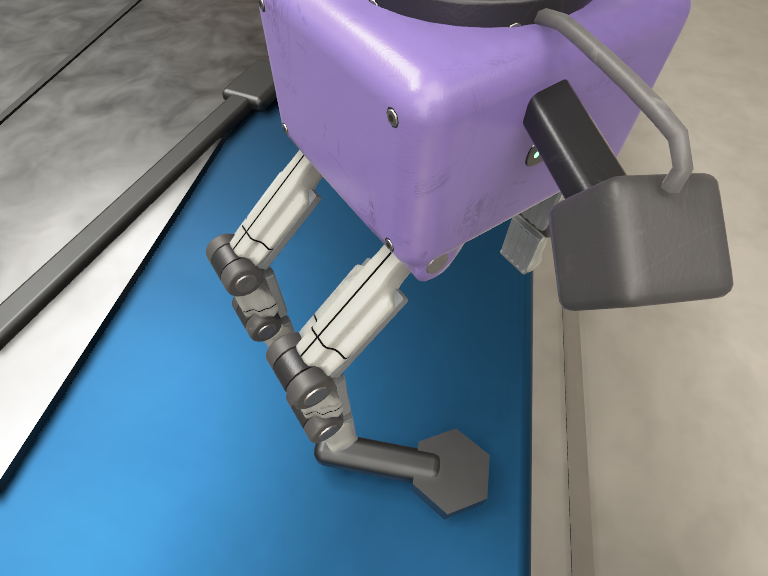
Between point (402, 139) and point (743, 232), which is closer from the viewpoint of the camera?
point (402, 139)

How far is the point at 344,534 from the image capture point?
0.30 metres

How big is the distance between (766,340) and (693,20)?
2.19 m

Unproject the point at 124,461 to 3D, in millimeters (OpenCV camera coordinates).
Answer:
(-185, 123, 330)

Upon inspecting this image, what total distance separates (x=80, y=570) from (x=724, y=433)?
1488mm

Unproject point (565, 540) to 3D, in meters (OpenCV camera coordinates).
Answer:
(0.431, 0.600, 1.102)

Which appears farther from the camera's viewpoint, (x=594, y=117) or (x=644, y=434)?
(x=644, y=434)

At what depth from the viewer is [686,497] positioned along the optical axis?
1.16 meters

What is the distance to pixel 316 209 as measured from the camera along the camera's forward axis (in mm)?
480

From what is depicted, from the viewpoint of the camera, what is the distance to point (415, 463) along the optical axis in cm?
30.9

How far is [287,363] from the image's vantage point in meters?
0.15

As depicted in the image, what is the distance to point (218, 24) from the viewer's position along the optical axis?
69.7 centimetres

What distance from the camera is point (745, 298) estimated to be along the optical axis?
1.52 metres

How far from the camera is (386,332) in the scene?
0.39 m

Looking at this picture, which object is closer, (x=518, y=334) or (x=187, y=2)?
(x=518, y=334)

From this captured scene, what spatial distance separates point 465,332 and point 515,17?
1.032ft

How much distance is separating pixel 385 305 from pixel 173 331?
312 mm

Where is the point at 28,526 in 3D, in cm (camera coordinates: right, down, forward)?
(-23.4, 15.7, 30.5)

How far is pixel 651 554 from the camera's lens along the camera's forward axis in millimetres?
1086

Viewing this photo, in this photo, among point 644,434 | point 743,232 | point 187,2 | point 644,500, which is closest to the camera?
point 187,2

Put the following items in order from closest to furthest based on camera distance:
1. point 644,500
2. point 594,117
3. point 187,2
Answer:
1. point 594,117
2. point 187,2
3. point 644,500

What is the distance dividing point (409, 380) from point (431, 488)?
88 millimetres

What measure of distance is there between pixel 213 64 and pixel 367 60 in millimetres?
635
